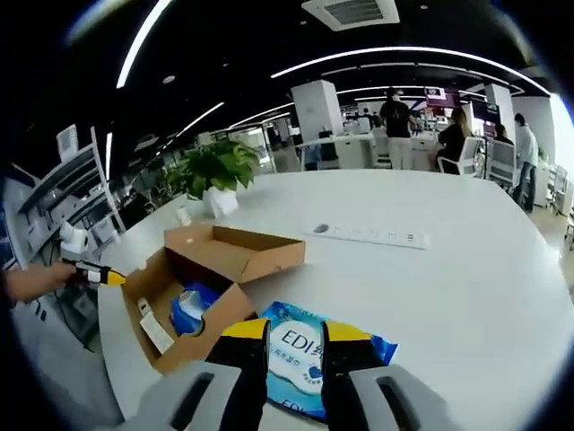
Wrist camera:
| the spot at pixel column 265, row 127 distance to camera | 5594 mm |
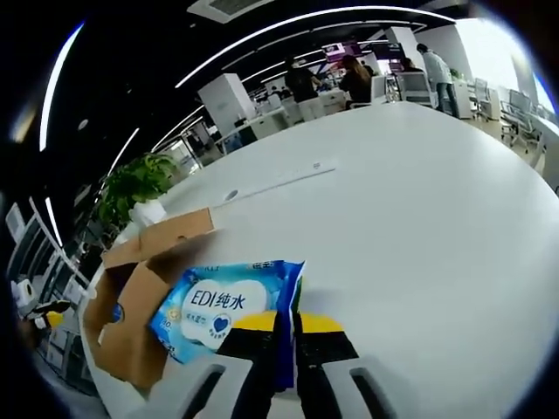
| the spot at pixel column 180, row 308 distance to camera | 149 mm |
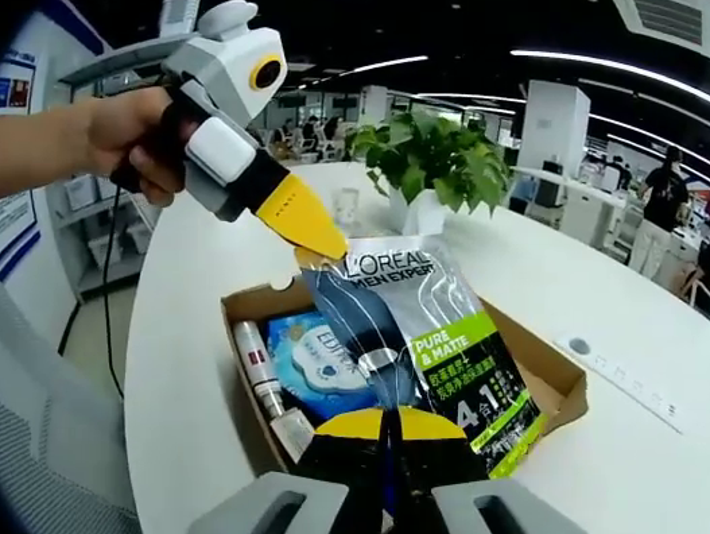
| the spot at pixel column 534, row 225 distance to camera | 839 mm |
